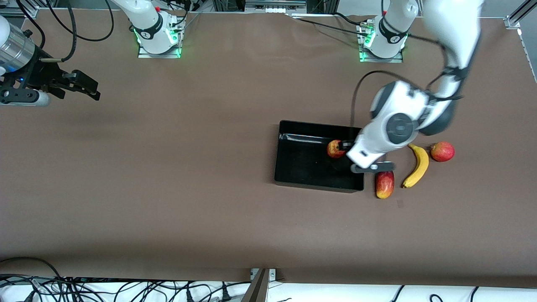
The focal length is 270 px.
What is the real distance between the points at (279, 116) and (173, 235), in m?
0.625
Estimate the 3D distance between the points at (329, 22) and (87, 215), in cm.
133.6
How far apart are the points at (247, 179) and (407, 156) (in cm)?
65.2
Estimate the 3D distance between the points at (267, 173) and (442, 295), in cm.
74.5
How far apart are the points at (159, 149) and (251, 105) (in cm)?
42.2
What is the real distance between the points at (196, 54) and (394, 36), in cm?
86.8
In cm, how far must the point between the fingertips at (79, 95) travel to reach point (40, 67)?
15.4
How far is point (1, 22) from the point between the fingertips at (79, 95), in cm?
24.3
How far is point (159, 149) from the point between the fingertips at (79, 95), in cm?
45.4
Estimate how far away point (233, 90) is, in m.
1.206
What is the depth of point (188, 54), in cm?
126.5
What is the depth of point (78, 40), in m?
1.285
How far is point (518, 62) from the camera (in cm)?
126.3
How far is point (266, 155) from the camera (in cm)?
110.7
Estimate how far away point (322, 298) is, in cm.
95.0
